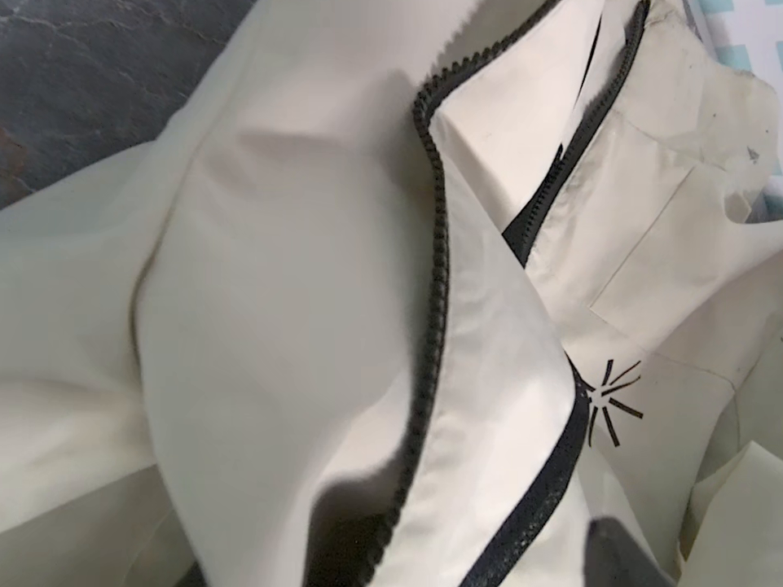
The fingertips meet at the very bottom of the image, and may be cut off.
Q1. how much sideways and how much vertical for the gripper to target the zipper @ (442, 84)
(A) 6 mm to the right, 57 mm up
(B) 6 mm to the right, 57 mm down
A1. A

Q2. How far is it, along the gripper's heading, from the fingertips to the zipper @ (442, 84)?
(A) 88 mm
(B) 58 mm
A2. A

